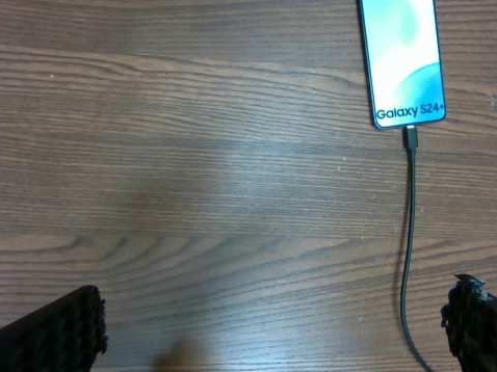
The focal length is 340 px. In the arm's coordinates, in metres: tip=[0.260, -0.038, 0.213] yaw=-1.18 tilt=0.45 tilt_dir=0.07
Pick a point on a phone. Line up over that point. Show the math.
Phone: at (400, 28)
Where the gripper would land: (228, 214)
Error right in the image: about 0.164 m
Error up in the image: about 0.179 m
Image right, in the arm's axes = (cos(yaw), sin(yaw)) = (cos(-1.18), sin(-1.18)) = (0.381, -0.925)
Image up, in the arm's axes = (-sin(yaw), cos(yaw)) = (0.925, 0.381)
Move = error right * image right + error up * image up = 0.164 * (0.381, -0.925) + 0.179 * (0.925, 0.381) = (0.228, -0.084) m
Target = tip + move = (0.260, -0.038) + (0.228, -0.084) = (0.488, -0.122) m
Distance to move = sqrt(0.228^2 + (-0.084)^2) = 0.243 m
Lined up to begin with (within 0.02 m)? 0.243 >= 0.02, so no
